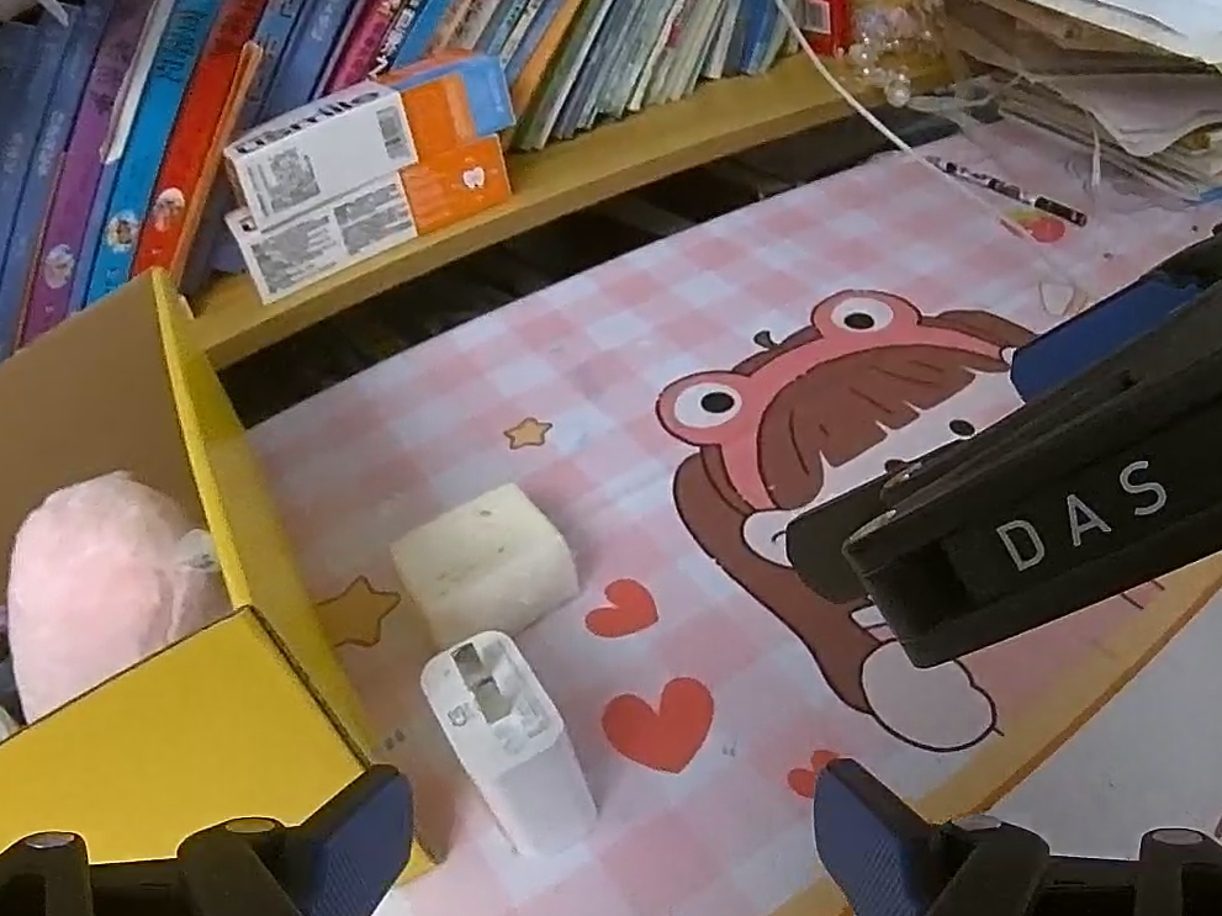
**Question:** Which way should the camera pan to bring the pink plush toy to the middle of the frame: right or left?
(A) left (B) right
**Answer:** A

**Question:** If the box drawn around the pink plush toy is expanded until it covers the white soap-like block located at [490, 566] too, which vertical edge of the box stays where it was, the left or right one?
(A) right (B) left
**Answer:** B

